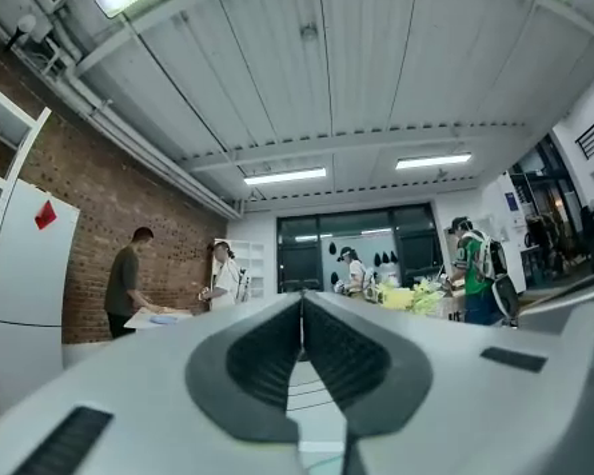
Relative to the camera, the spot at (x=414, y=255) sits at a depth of 12.6 ft.
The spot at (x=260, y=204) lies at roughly 14.3 ft from the camera.
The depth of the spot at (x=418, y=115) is 6.4 ft.
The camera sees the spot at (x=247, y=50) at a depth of 4.0 ft.
